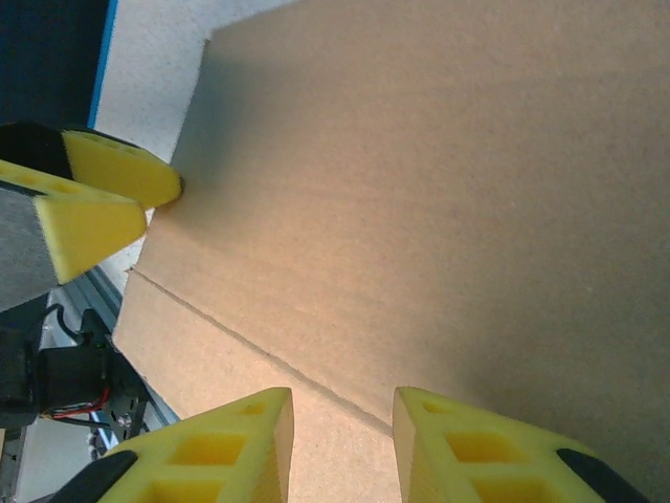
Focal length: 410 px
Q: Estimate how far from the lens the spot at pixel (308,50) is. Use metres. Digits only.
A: 0.196
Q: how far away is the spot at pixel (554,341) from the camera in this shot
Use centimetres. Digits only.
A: 11.4
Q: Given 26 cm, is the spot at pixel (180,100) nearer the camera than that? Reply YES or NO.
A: NO
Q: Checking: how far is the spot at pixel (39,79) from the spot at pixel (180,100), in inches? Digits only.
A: 13.7
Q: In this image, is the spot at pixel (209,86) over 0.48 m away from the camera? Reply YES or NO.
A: NO
